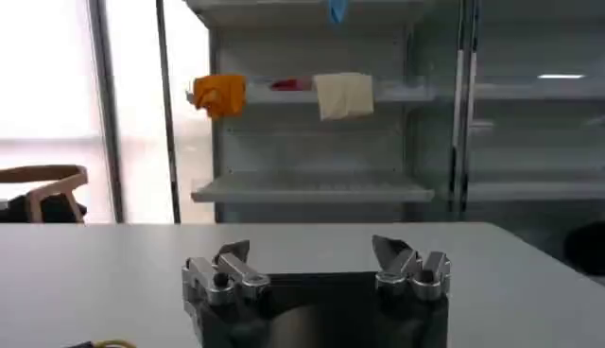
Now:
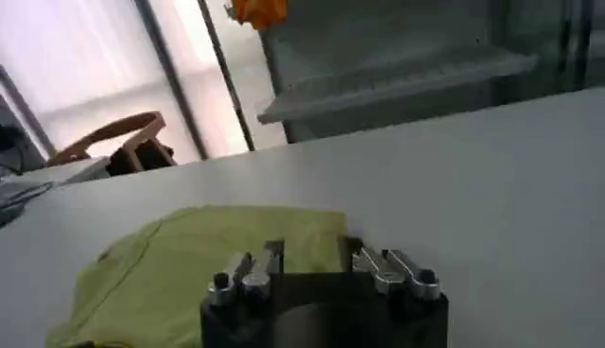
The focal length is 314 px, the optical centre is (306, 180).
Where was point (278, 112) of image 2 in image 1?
[213, 193]
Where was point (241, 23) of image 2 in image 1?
[197, 108]
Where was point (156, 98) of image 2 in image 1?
[86, 154]
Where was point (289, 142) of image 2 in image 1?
[217, 221]
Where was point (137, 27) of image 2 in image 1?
[91, 85]
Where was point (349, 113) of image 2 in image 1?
[280, 208]
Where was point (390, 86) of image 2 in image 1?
[319, 191]
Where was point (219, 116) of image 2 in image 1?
[150, 185]
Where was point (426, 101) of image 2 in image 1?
[349, 211]
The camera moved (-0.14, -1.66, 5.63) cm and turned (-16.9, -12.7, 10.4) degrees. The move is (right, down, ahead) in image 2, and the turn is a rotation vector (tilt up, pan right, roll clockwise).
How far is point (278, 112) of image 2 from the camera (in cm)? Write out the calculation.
Match in image 1: (213, 193)
Lens distortion: small
With the camera's turn undone = (213, 193) rotated by (16.9, 12.7, -10.4) degrees = (279, 110)
Parallax in y = 110 − 112 = -2 px, too small to triangulate
Depth by eye ≈ 114.2 cm
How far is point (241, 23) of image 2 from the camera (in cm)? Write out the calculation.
Match in image 1: (197, 108)
Lens distortion: small
With the camera's turn undone = (197, 108) rotated by (16.9, 12.7, -10.4) degrees = (243, 25)
Parallax in x = 243 − 241 = 2 px, too small to triangulate
Depth by eye ≈ 103.2 cm
